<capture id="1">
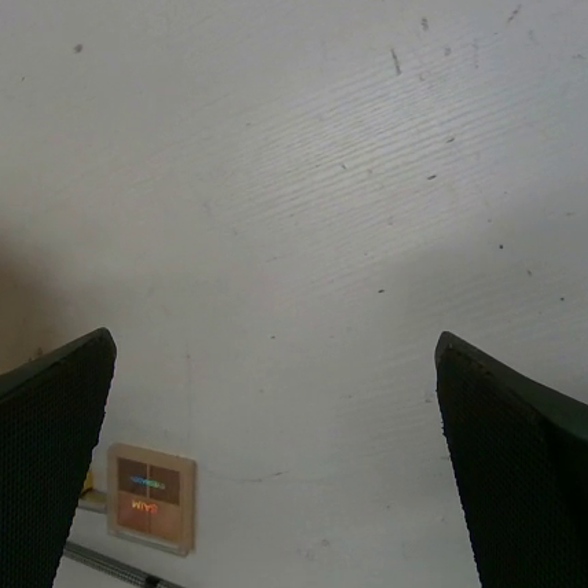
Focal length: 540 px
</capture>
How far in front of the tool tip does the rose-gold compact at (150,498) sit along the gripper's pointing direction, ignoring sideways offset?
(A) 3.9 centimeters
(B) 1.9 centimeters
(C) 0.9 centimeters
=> A
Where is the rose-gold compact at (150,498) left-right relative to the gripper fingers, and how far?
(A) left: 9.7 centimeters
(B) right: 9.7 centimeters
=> A
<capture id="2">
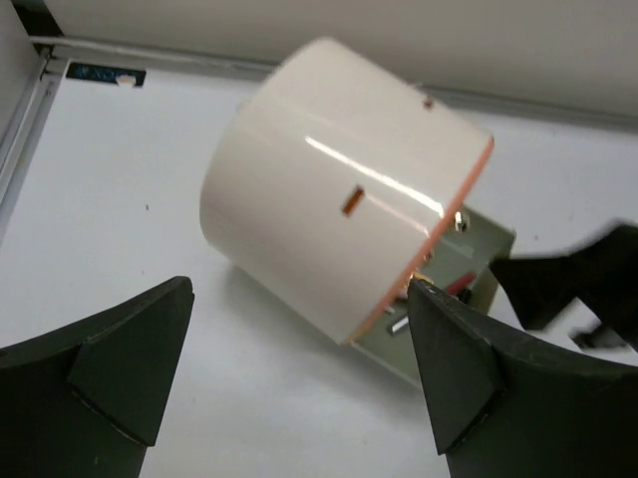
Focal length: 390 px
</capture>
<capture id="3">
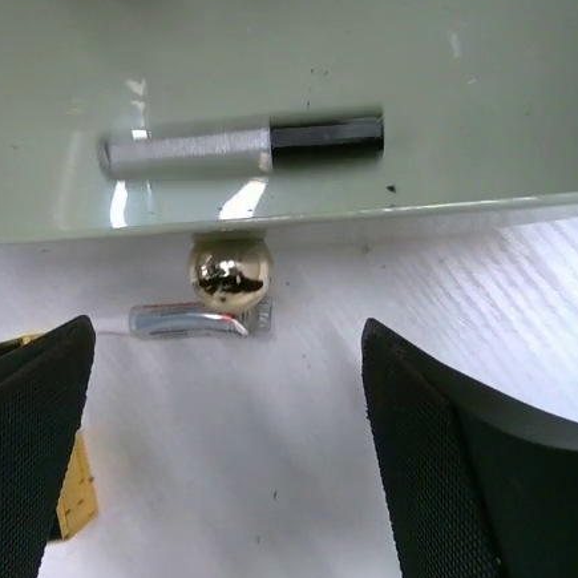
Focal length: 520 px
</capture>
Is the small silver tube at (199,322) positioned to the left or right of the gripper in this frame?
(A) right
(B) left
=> B
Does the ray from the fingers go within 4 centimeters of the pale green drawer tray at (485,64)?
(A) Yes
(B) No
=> B
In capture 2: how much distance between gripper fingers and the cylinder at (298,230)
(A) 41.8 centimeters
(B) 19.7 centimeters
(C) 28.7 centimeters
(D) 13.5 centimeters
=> D
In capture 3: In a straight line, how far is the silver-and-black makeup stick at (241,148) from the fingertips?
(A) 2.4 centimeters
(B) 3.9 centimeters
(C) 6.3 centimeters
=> C
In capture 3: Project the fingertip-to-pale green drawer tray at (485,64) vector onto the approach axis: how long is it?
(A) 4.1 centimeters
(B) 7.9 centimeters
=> B
